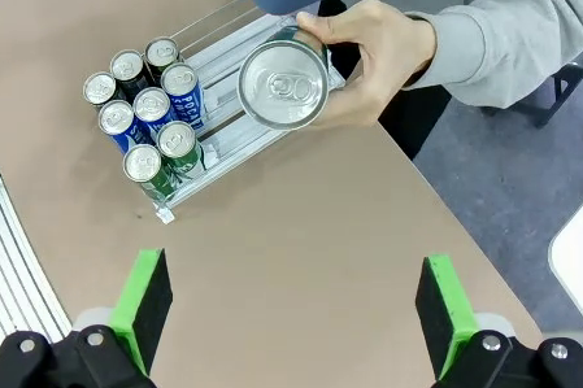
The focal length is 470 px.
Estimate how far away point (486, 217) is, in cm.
163.5
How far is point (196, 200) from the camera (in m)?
0.717
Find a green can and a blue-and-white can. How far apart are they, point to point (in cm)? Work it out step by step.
Green can: at (178, 144), depth ≈ 60.2 cm
Blue-and-white can: at (178, 79), depth ≈ 63.6 cm
Difference in the image plane ≈ 9.0 cm
Depth difference = 63.6 - 60.2 = 3.4 cm
Total distance = sqrt(difference in the image plane^2 + depth difference^2) = sqrt(9.0^2 + 3.4^2) = 9.6 cm
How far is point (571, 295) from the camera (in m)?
0.673
